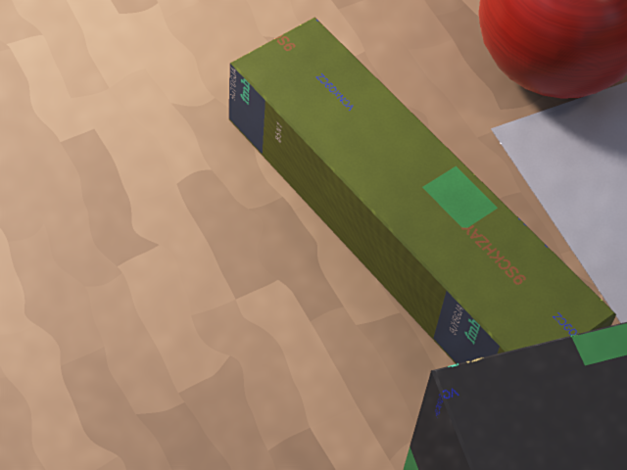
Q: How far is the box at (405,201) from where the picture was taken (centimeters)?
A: 53.0 centimetres
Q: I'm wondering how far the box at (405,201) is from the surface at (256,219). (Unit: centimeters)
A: 6.9 centimetres
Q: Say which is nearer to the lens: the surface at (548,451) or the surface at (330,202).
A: The surface at (548,451)
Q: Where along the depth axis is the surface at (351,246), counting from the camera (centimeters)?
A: 55.8 centimetres
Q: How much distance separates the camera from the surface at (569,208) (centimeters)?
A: 58.0 centimetres
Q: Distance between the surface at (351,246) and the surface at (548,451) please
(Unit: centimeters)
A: 22.3 centimetres
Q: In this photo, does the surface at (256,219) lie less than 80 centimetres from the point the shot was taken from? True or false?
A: True
